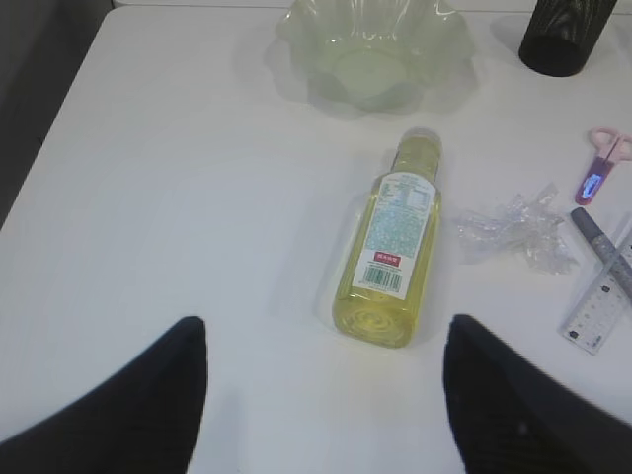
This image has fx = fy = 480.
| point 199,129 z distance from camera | 52.2 cm |
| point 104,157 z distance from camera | 49.4 cm |
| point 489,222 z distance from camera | 44.7 cm |
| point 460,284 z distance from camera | 40.6 cm |
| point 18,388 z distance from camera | 35.1 cm |
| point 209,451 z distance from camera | 32.6 cm |
